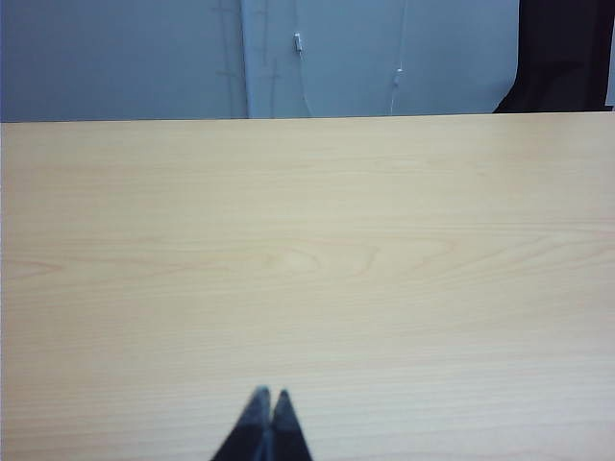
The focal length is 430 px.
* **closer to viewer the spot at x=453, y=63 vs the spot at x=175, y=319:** spot at x=175, y=319
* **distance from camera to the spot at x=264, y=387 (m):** 0.27
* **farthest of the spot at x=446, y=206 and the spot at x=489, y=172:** spot at x=489, y=172
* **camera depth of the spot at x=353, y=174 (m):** 0.54
